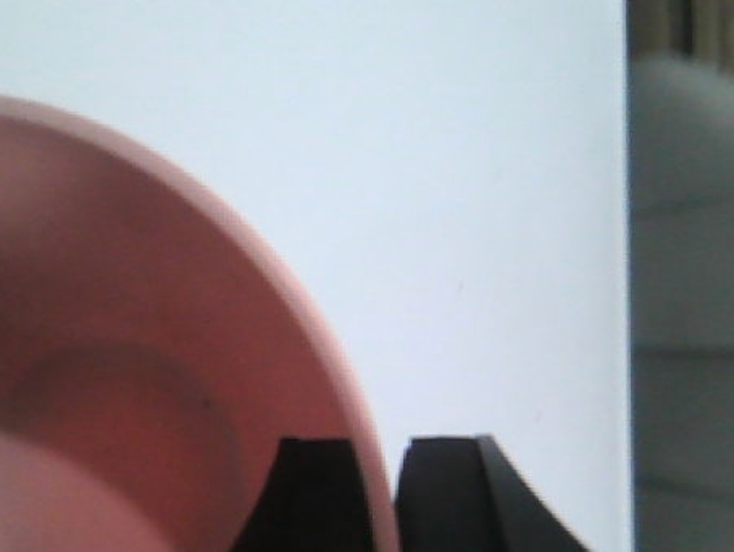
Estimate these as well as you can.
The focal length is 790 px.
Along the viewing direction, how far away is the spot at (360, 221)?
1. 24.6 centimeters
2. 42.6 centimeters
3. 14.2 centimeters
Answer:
2
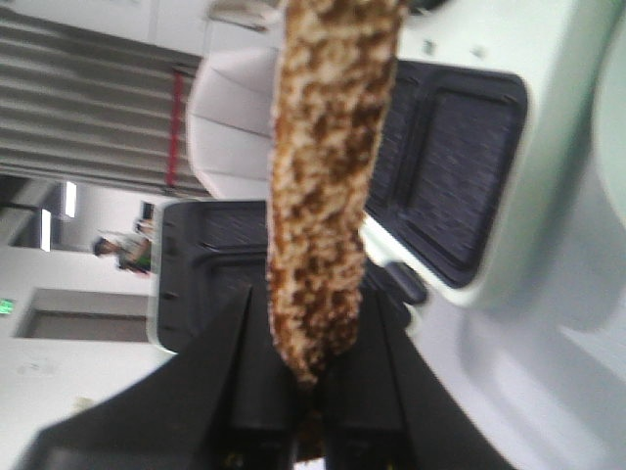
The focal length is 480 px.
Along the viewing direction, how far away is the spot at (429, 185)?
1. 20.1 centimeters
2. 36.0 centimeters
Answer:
2
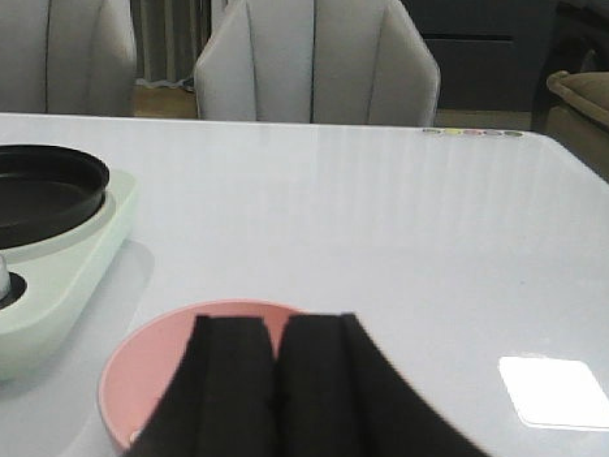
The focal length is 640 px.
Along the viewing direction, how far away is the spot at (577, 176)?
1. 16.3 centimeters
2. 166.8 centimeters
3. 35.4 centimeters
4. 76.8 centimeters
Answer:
4
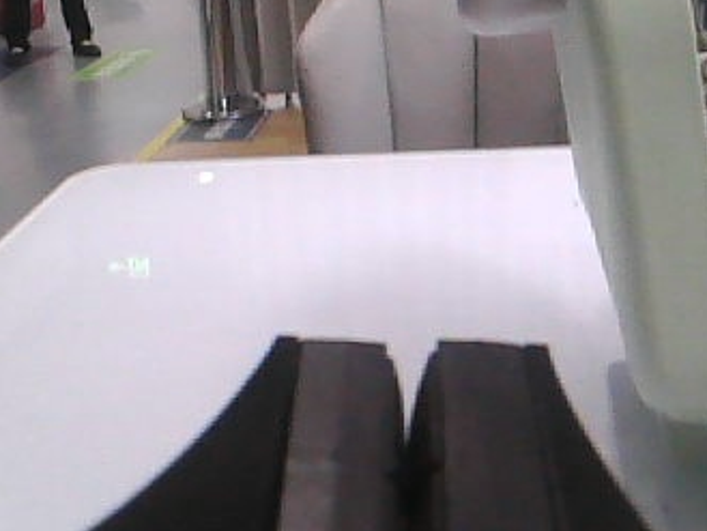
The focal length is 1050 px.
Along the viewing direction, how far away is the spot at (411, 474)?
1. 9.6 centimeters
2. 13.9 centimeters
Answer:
1
